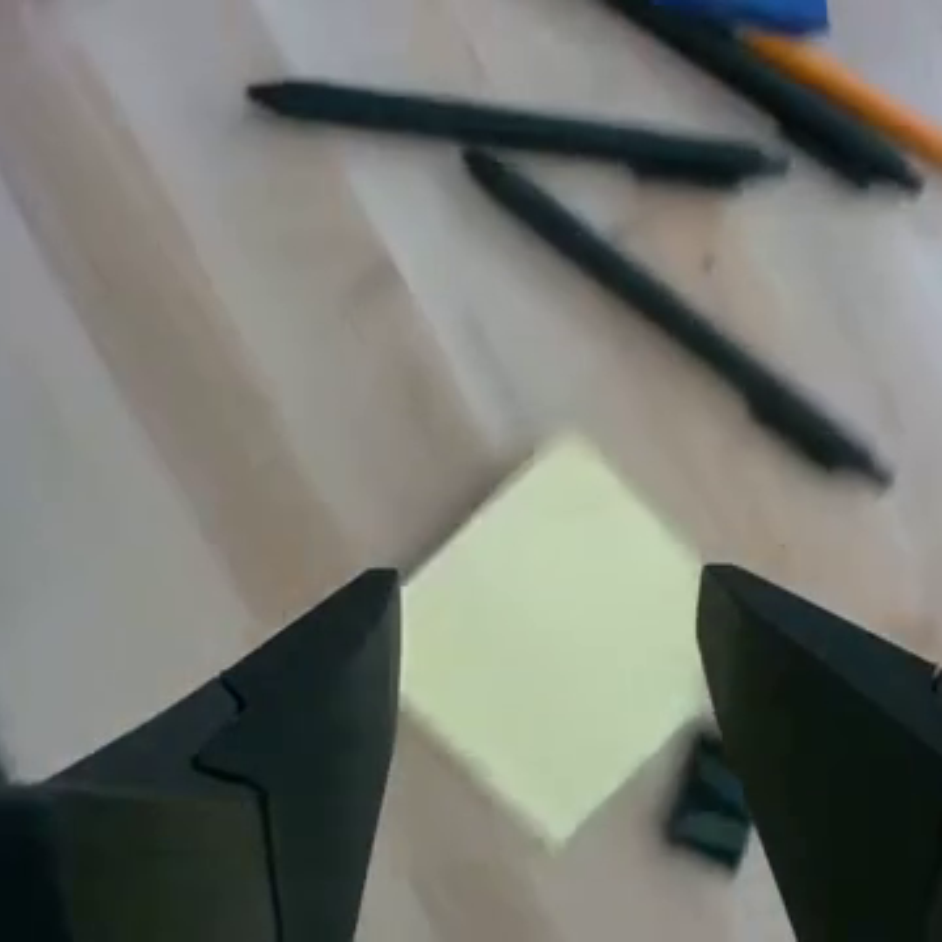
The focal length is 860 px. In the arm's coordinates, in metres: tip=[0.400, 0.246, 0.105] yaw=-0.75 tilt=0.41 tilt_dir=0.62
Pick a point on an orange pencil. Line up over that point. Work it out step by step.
Orange pencil: at (815, 69)
Where the gripper would land: (495, 563)
Gap right in the image ≈ 0.092 m
Gap up in the image ≈ 0.136 m
Image right, in the arm's axes = (cos(yaw), sin(yaw)) = (cos(-0.75), sin(-0.75)) = (0.732, -0.682)
Image up, in the arm's axes = (-sin(yaw), cos(yaw)) = (0.682, 0.732)
Move = gap right × image right + gap up × image up = 0.092 × (0.732, -0.682) + 0.136 × (0.682, 0.732) = (0.160, 0.037) m
New position = tip + move = (0.400, 0.246) + (0.160, 0.037) = (0.560, 0.283) m
Distance to move = √(0.160² + 0.037²) = 0.164 m
Lined up before moving (within 0.02 m)? 0.164 ≥ 0.02, so no
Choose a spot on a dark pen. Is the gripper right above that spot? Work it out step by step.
Dark pen: at (781, 406)
Where the gripper would land: (495, 563)
Gap right in the image ≈ 0.079 m
Gap up in the image ≈ 0.040 m
Image right, in the arm's axes = (cos(yaw), sin(yaw)) = (cos(-0.75), sin(-0.75)) = (0.732, -0.682)
Image up, in the arm's axes = (-sin(yaw), cos(yaw)) = (0.682, 0.732)
Move = gap right × image right + gap up × image up = 0.079 × (0.732, -0.682) + 0.040 × (0.682, 0.732) = (0.085, -0.025) m
New position = tip + move = (0.400, 0.246) + (0.085, -0.025) = (0.485, 0.221) m
Distance to move = √(0.085² + (-0.025)²) = 0.089 m
Lined up (within 0.02 m)? 0.089 ≥ 0.02, so no
